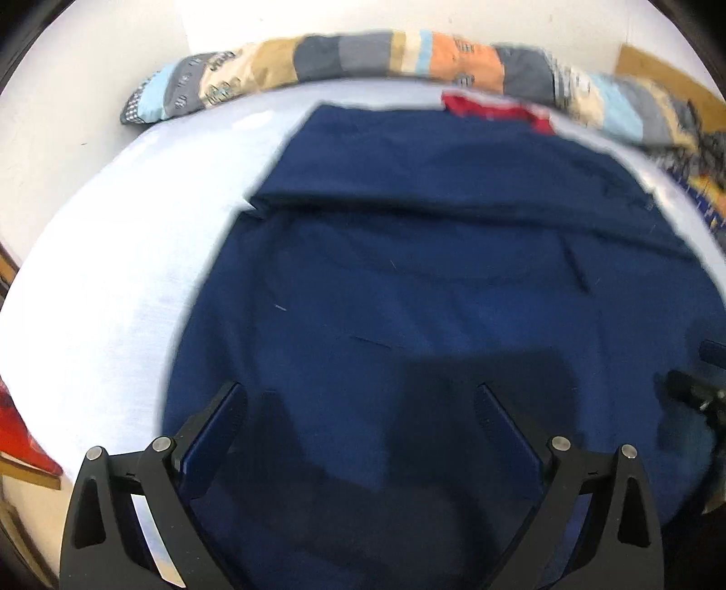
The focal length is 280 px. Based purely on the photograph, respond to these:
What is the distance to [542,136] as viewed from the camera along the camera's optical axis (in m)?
0.252

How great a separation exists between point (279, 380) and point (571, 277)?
0.186 m

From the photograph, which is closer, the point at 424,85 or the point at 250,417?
the point at 250,417

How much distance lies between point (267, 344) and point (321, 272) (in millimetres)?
51

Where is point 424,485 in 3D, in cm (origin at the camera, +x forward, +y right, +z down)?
(9.3, 2.6, 7.3)

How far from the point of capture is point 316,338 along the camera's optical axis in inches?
5.20

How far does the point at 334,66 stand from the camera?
45.8 cm

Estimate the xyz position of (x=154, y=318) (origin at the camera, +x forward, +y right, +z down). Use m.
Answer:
(0.159, -0.147, 0.010)

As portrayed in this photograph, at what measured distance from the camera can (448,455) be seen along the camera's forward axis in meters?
0.099

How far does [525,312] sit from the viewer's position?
13.6 centimetres

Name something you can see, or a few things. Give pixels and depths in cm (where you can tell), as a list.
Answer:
- white bed sheet (113, 272)
- large navy blue garment (431, 272): 15.3 cm
- patchwork blanket (364, 59)

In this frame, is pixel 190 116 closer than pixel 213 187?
No

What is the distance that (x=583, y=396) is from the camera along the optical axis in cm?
10.5

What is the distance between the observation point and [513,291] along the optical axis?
0.143 m

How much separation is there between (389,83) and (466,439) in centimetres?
64.4

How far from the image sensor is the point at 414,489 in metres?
0.093

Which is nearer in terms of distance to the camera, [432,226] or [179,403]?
[179,403]
